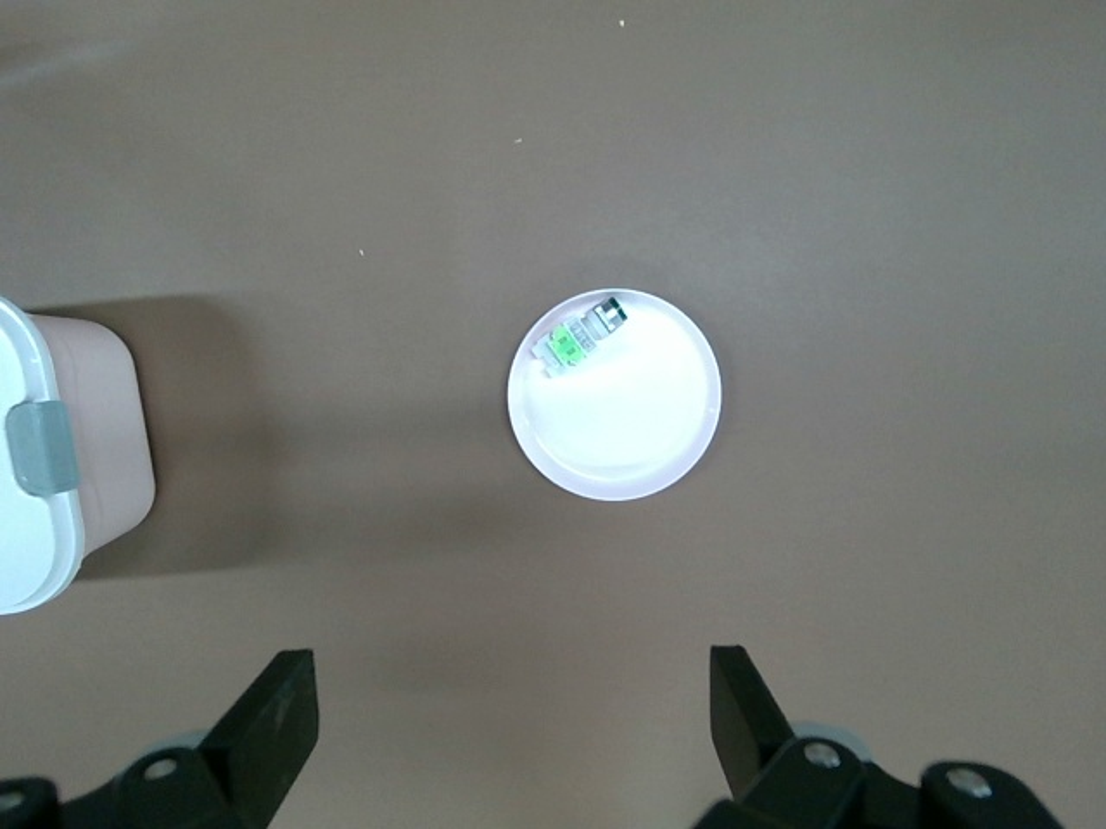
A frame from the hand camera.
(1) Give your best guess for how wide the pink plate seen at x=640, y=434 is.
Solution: 0.186 meters.
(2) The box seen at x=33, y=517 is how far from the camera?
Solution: 0.465 meters.
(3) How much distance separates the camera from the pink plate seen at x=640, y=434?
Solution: 0.596 meters.
